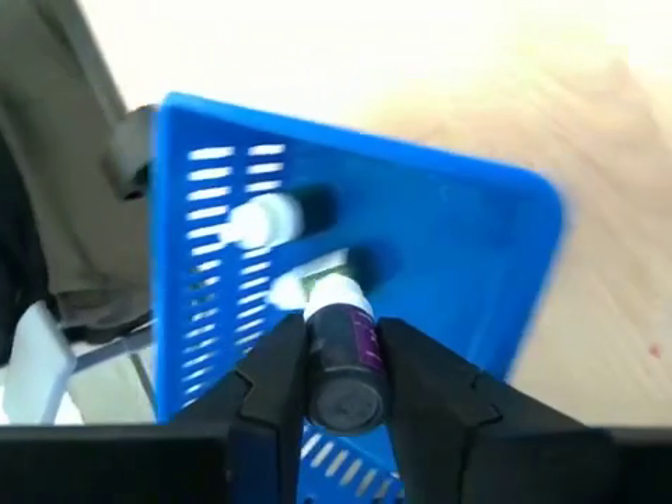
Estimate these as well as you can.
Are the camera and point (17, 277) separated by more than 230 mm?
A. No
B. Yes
B.
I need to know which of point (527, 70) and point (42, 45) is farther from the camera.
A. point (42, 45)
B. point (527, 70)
A.
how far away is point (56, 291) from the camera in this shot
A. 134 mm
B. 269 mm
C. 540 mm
C.
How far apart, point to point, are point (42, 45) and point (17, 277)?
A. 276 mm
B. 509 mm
A.
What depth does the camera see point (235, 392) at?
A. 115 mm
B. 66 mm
B.
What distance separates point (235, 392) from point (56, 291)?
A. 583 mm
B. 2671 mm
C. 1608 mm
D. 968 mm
A.
